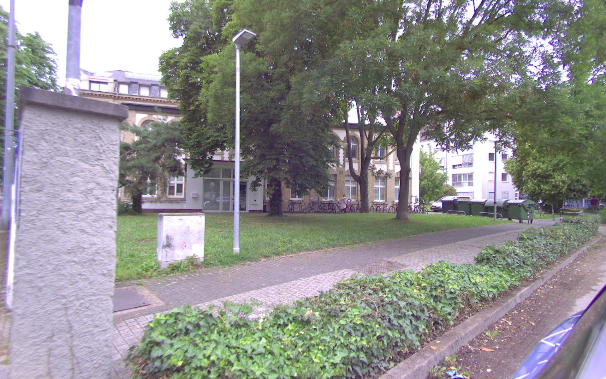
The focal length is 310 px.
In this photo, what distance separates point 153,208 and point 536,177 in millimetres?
38496

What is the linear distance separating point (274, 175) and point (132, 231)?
5.27 meters

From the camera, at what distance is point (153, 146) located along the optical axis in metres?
17.4

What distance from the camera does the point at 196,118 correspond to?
18.2 m

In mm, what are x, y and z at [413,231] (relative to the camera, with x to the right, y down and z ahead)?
(4164, 1603, 11339)

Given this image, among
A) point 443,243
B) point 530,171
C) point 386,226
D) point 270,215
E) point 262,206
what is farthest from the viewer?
point 530,171

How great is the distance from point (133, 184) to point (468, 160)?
51.5 m

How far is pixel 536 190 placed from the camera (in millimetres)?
34056

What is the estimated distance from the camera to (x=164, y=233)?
5660 mm

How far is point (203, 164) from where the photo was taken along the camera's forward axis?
60.5 feet

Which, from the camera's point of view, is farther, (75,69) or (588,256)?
(588,256)

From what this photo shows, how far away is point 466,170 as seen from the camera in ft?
173

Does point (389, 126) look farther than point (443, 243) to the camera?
Yes

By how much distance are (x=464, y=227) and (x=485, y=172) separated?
42.8m

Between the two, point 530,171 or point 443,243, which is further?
point 530,171

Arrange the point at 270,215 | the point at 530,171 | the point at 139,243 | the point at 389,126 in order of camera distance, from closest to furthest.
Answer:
1. the point at 139,243
2. the point at 389,126
3. the point at 270,215
4. the point at 530,171

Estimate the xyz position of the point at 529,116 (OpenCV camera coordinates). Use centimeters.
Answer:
(696, -201, 947)

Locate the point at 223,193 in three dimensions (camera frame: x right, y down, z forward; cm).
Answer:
(-600, 60, 2512)

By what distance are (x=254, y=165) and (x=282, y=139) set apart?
3.13m

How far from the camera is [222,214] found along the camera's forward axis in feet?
67.8

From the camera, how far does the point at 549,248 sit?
686cm

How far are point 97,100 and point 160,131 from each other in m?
16.9

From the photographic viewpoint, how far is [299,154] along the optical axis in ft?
40.3
